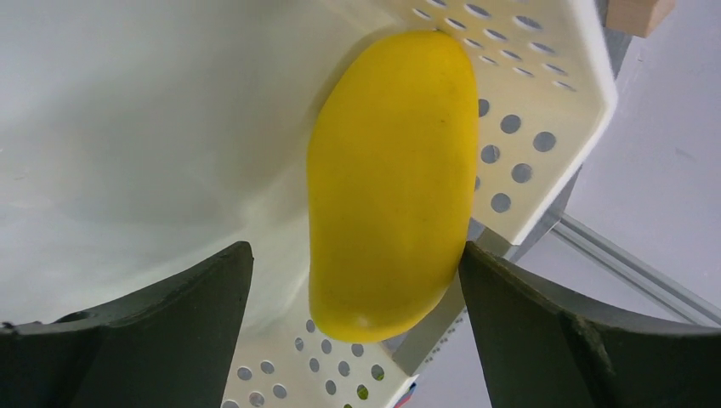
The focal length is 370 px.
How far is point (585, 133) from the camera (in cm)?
13.7
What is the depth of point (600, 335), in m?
0.062
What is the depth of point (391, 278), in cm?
12.9
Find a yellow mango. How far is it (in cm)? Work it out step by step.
Position in the image: (394, 139)
Edges: (392, 36), (392, 336)
Size in pixels = 336 - 36 = 300 px
True size ≈ 11.1 cm
Distance = focal length · true size / size in pixels = 370 · 11.1 / 300 = 13.7 cm
